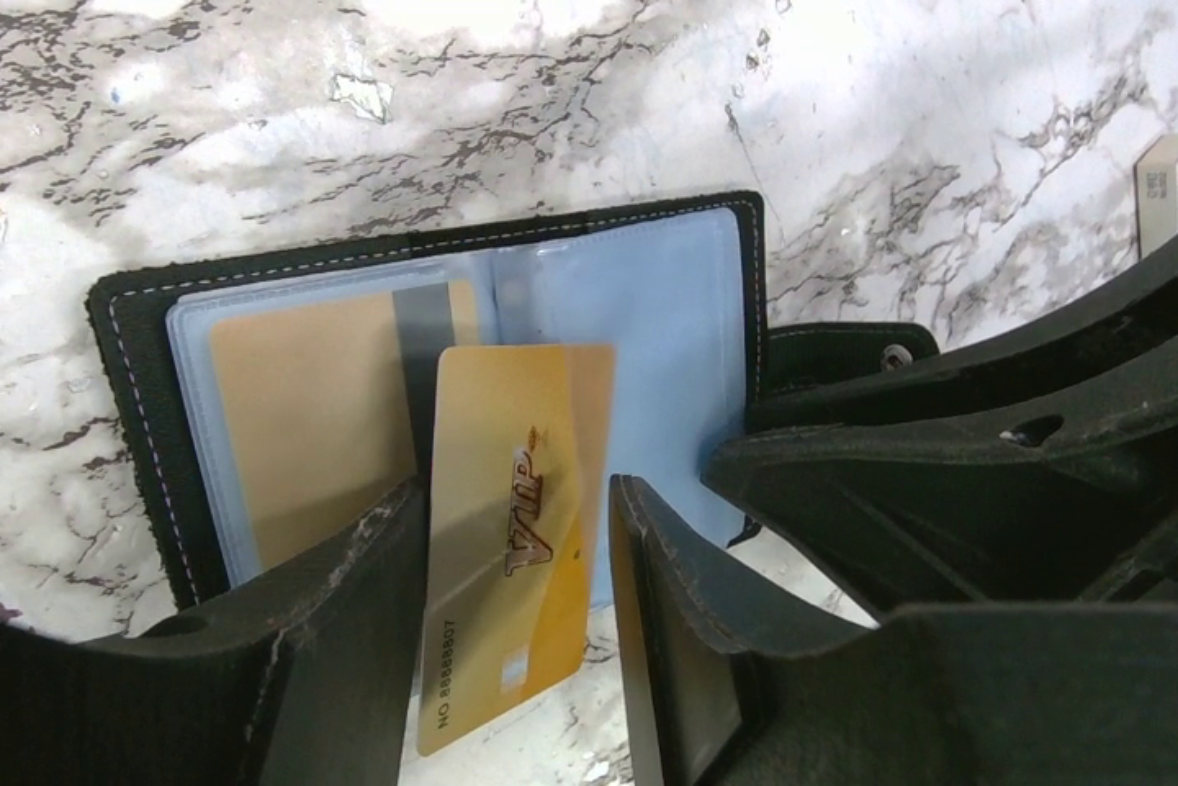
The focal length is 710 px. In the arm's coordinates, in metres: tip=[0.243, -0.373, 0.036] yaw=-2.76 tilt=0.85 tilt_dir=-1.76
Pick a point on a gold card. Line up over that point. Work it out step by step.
Gold card: pixel (519, 393)
Spot straight below the gripper: (517, 487)
Offset right in the picture ≈ 0.002 m
Offset up in the picture ≈ 0.020 m
Picture right, in the arm's axes = (cos(yaw), sin(yaw)) = (cos(-2.76), sin(-2.76)) = (-0.928, -0.372)
Picture up, in the arm's axes = (-sin(yaw), cos(yaw)) = (0.372, -0.928)
Move = offset right × picture right + offset up × picture up = 0.002 × (-0.928, -0.372) + 0.020 × (0.372, -0.928) = (0.006, -0.019) m
Target = tip + move = (0.243, -0.373) + (0.006, -0.019) = (0.249, -0.392) m
Distance to move = √(0.006² + (-0.019)²) = 0.01992 m
Lined up to begin with (within 0.02 m)? 0.01992 < 0.02, so yes
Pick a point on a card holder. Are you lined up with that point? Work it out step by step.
Card holder: pixel (606, 249)
Spot straight below the gripper: (517, 487)
Offset right in the picture ≈ 0.029 m
Offset up in the picture ≈ 0.050 m
Picture right, in the arm's axes = (cos(yaw), sin(yaw)) = (cos(-2.76), sin(-2.76)) = (-0.928, -0.372)
Picture up, in the arm's axes = (-sin(yaw), cos(yaw)) = (0.372, -0.928)
Move = offset right × picture right + offset up × picture up = 0.029 × (-0.928, -0.372) + 0.050 × (0.372, -0.928) = (-0.008, -0.057) m
Target = tip + move = (0.243, -0.373) + (-0.008, -0.057) = (0.235, -0.430) m
Distance to move = √((-0.008)² + (-0.057)²) = 0.058 m
Lined up (within 0.02 m)? 0.058 ≥ 0.02, so no
